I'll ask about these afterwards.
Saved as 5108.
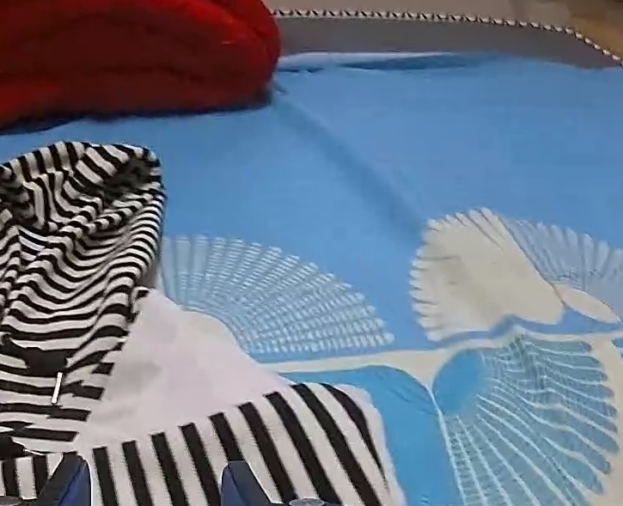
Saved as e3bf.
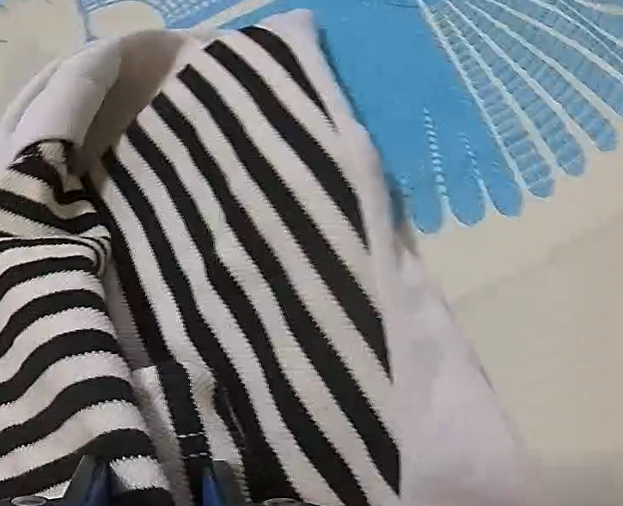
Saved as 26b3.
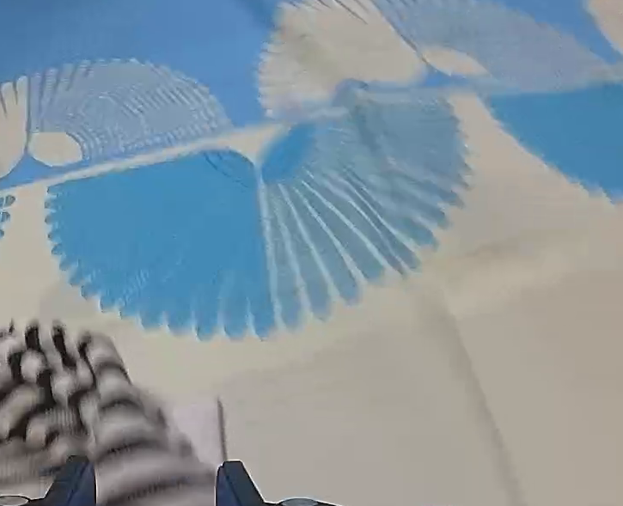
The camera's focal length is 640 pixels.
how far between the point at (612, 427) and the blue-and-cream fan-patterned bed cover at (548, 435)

3.2 cm

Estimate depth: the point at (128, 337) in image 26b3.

30.2 cm

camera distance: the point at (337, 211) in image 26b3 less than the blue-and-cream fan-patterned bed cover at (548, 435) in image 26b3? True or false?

false

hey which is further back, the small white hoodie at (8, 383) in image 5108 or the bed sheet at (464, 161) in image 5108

the bed sheet

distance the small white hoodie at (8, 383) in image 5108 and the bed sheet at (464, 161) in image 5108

49.7 cm

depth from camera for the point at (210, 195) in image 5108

57.3 cm

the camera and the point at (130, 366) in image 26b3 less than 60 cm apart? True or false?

true

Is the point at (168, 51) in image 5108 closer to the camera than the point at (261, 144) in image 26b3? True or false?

false

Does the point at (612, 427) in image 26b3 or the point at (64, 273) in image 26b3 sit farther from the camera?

the point at (64, 273) in image 26b3

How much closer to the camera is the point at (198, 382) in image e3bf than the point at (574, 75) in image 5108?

80.2 cm

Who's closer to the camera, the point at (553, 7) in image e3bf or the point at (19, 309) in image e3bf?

the point at (19, 309) in image e3bf

